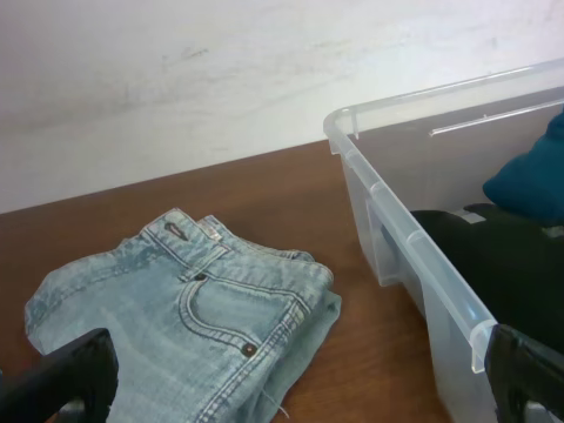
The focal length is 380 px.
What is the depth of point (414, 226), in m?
0.206
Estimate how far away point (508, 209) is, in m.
0.344
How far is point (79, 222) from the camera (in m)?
0.543
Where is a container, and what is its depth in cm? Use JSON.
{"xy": [422, 142], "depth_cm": 35.9}
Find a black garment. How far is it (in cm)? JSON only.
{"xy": [518, 263], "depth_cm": 24.4}
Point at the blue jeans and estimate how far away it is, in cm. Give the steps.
Location: (215, 306)
Endpoints: (26, 316), (337, 316)
Size in the image = 337 - 26 = 311 px
True size ≈ 25.6 cm
Distance from the camera = focal length * true size / size in the image = 380 * 25.6 / 311 = 31.3 cm
